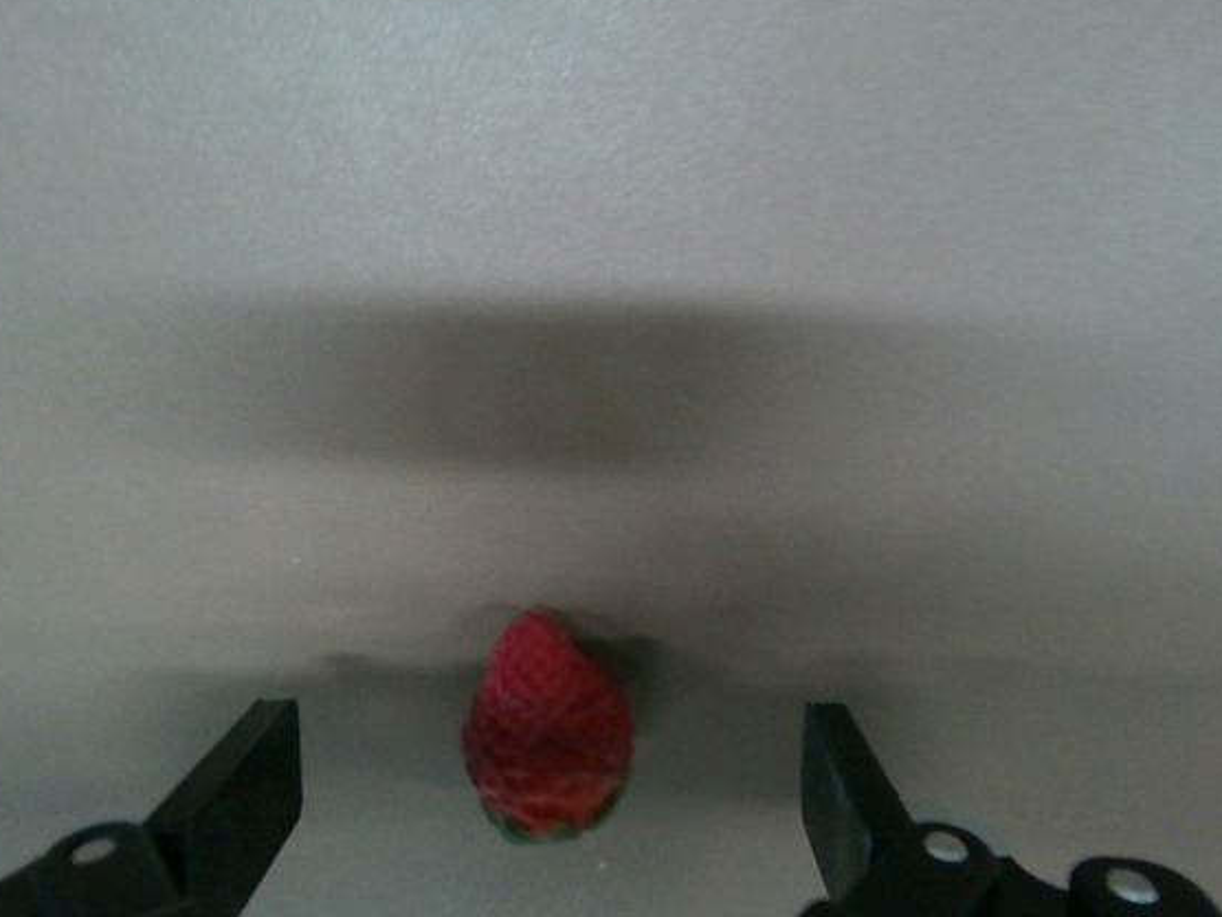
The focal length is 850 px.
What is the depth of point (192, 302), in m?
0.15
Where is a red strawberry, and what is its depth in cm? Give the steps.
Position in the image: (548, 735)
Endpoints: (483, 678), (608, 809)
Size in the image = sqrt((608 - 483)^2 + (809 - 678)^2) = 181 px
Actual size ≈ 3.2 cm
Distance = focal length * actual size / size in the image = 850 * 3.2 / 181 = 15.0 cm
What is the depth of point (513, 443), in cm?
15.7
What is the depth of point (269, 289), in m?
0.15
